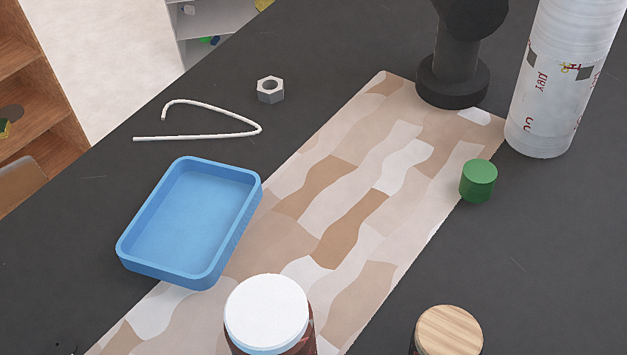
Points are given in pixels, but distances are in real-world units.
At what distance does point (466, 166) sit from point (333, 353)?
0.280 meters

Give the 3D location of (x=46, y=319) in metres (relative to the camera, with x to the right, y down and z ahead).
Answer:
(-0.298, 0.159, 0.624)

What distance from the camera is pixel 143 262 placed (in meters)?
0.633

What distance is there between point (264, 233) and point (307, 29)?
1.432ft

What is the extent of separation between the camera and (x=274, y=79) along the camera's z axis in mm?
850

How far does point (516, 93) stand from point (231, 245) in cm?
40.6

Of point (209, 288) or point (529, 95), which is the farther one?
point (529, 95)

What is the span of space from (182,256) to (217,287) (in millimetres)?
62

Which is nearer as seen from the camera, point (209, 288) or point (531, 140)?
point (209, 288)

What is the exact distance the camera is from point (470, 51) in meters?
0.757

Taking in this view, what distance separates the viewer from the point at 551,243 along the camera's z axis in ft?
2.145

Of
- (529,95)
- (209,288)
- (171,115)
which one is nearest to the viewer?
(209,288)

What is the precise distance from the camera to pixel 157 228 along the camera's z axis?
0.693 metres

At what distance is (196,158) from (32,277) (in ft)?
0.790

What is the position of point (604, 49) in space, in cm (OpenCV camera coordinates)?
(32.2, -14.1, 61.8)

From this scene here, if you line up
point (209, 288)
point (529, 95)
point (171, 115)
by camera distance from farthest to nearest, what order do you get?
point (171, 115) → point (529, 95) → point (209, 288)

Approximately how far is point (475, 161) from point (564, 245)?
141 millimetres

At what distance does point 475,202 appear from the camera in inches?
27.35

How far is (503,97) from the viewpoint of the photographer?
82.5 centimetres

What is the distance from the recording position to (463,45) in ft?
2.451

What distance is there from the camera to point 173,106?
0.852 metres

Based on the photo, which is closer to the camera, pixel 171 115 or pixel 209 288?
pixel 209 288

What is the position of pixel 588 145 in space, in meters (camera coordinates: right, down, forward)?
(0.371, -0.043, 0.753)
